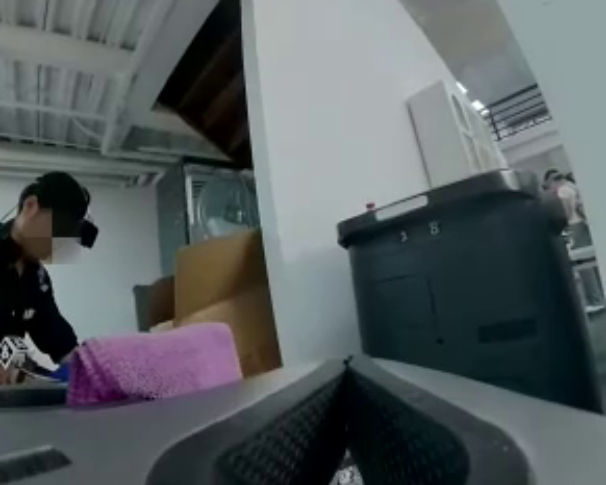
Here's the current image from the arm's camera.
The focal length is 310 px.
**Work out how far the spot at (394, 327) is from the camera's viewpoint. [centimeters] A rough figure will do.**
73

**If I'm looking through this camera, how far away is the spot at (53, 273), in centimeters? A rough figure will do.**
267

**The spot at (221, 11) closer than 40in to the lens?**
no

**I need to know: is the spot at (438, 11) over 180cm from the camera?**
yes

